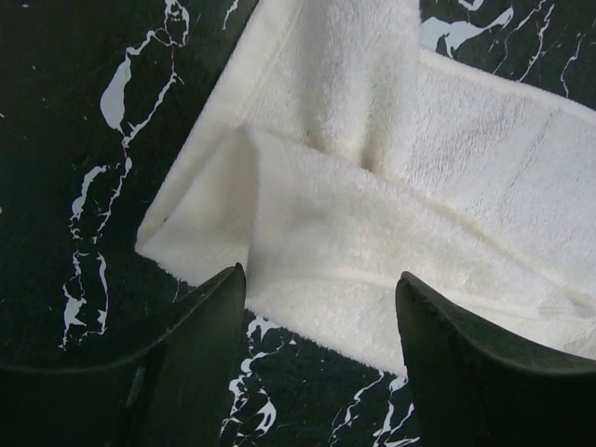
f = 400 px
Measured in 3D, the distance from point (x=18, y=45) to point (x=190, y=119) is 2.4 inches.
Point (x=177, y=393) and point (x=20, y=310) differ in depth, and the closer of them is point (x=177, y=393).
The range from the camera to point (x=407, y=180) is 7.5 inches.
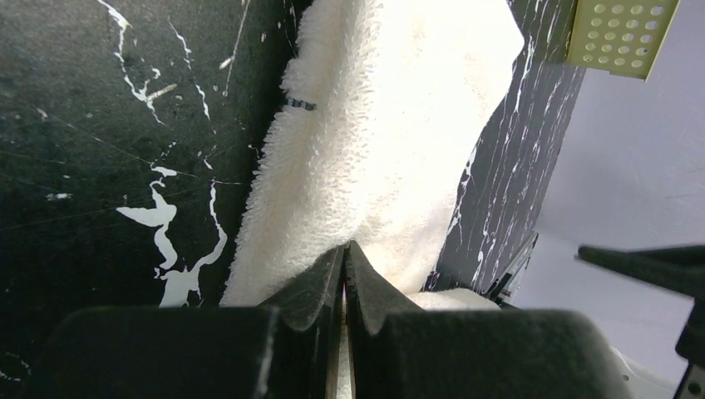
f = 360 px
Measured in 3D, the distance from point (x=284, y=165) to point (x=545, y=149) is 21.1 inches.
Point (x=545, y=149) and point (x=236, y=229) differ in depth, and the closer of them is point (x=236, y=229).
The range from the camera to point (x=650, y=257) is 7.1 inches.
